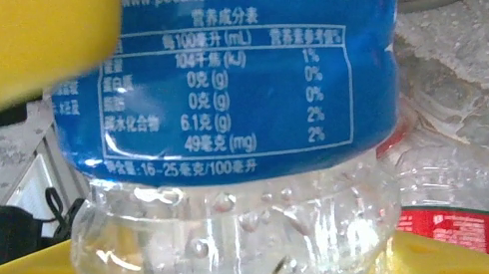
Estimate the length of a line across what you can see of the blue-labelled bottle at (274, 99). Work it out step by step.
True span ≈ 6.1 cm
Opposite edges: (53, 99), (395, 99)
Span in pixels = 395 - 53 = 342 px
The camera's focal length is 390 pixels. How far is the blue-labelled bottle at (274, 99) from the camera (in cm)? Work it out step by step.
Distance from the camera = focal length * true span / span in pixels = 390 * 6.1 / 342 = 7.0 cm
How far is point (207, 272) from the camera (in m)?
0.067
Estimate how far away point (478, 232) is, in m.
0.186
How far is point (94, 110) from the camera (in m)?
0.063
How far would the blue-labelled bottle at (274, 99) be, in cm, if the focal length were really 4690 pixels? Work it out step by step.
Distance from the camera = focal length * true span / span in pixels = 4690 * 6.1 / 342 = 83.7 cm
